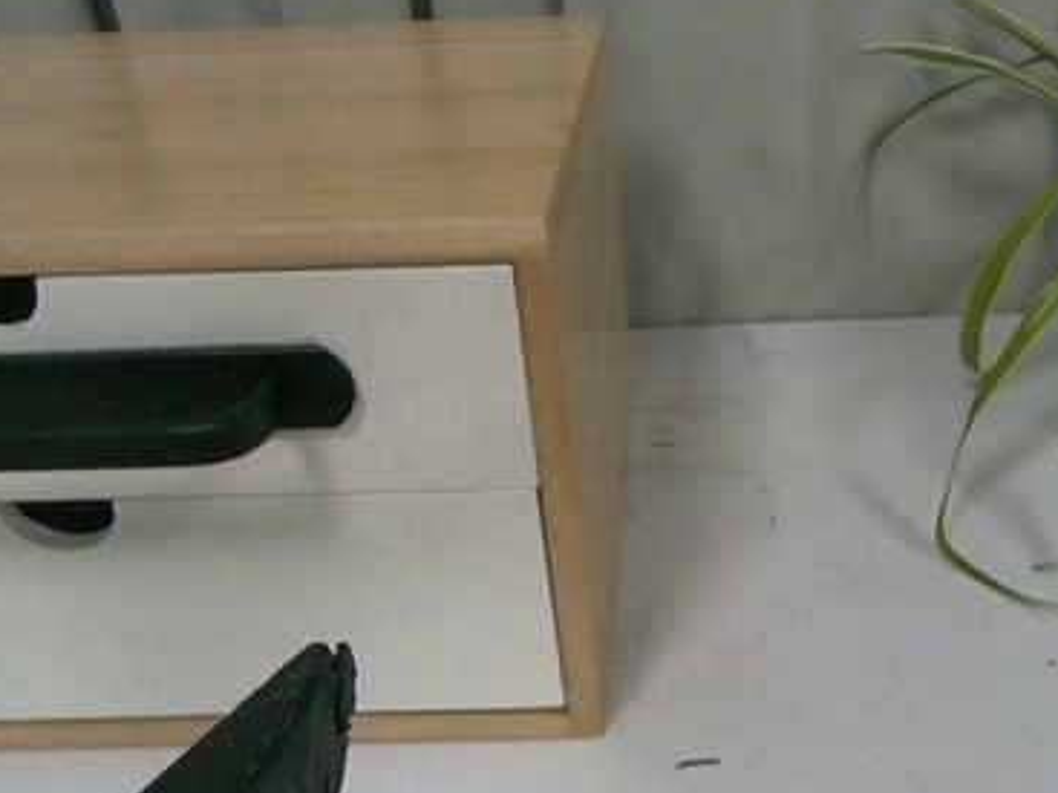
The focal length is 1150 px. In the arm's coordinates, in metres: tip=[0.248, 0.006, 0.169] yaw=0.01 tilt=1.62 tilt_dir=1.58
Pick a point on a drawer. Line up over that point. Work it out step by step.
Drawer: pixel (433, 379)
Going straight down, the gripper lands: below the picture
Offset right in the picture ≈ -0.084 m
Offset up in the picture ≈ 0.230 m
Picture right, in the arm's axes = (cos(yaw), sin(yaw)) = (cos(0.01), sin(0.01)) = (1.000, 0.010)
Picture up, in the arm's axes = (-sin(yaw), cos(yaw)) = (-0.010, 1.000)
Move = offset right * picture right + offset up * picture up = -0.084 * (1.000, 0.010) + 0.230 * (-0.010, 1.000) = (-0.086, 0.229) m
Goal = tip + move = (0.248, 0.006) + (-0.086, 0.229) = (0.162, 0.235) m
Distance to move = sqrt((-0.086)^2 + 0.229^2) = 0.245 m
Already lined up (within 0.02 m)? 0.245 >= 0.02, so no
